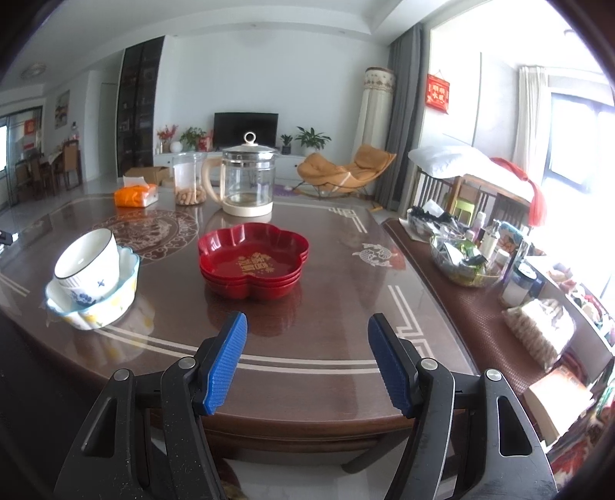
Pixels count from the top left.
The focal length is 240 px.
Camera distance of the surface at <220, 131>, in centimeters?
I'd estimate 269.6 centimeters.
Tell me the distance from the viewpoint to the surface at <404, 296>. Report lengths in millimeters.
Around 384 millimeters.
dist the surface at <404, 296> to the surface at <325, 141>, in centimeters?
288.9 centimeters or so.
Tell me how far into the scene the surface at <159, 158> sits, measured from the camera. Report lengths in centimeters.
Its depth is about 268.7 centimeters.
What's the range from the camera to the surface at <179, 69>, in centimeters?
The depth is 218.9 centimeters.
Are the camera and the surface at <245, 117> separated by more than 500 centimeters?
no
